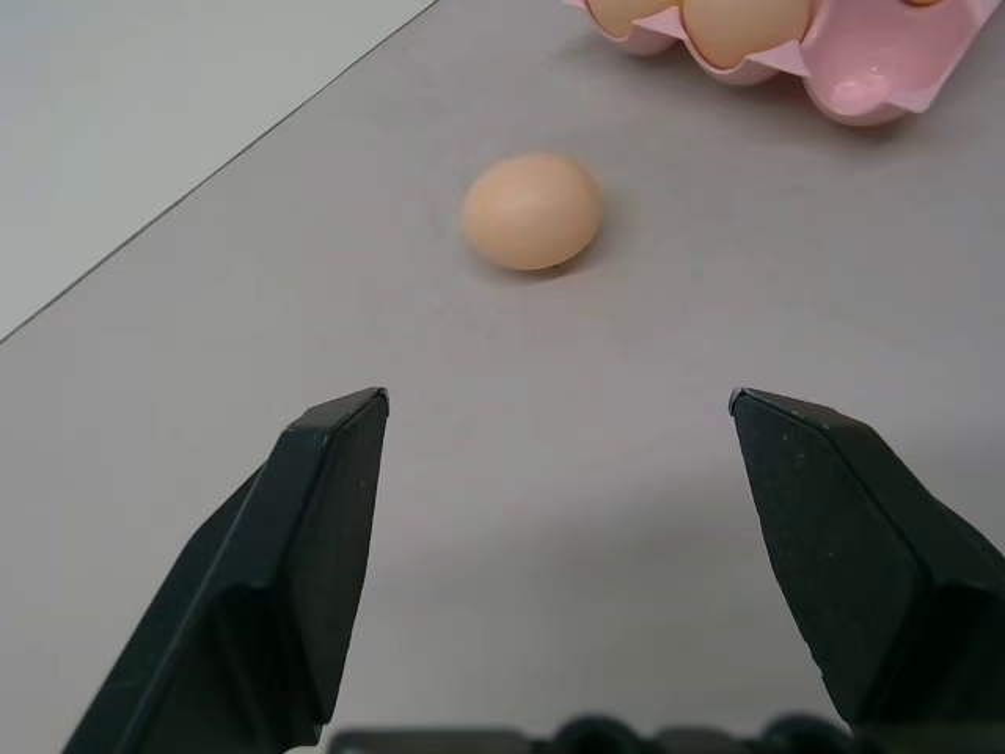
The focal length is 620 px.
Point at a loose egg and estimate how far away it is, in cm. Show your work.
Pixel: (534, 209)
Endpoints: (460, 212), (602, 212)
Apparent span = 602 - 460 = 142 px
Physical span ≈ 4.7 cm
Depth = focal length × physical span / apparent span = 620 × 4.7 / 142 = 20.5 cm
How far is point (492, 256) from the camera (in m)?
0.211
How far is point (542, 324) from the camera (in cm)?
21.1
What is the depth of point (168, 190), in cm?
29.9
